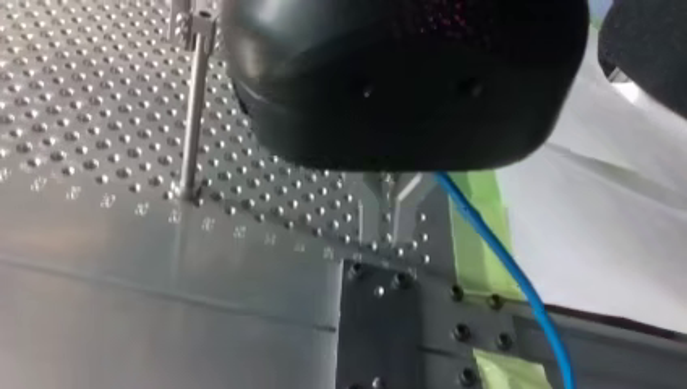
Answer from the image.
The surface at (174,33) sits 0.243m from the camera.
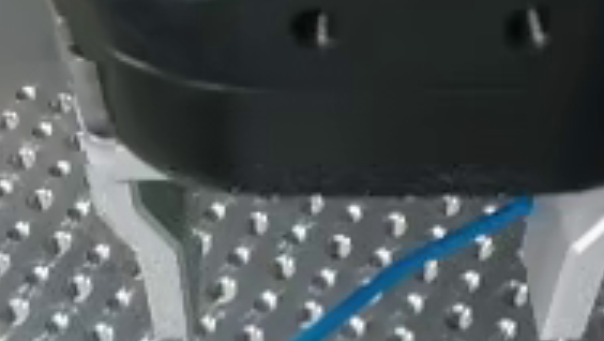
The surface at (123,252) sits 0.308m from the camera.
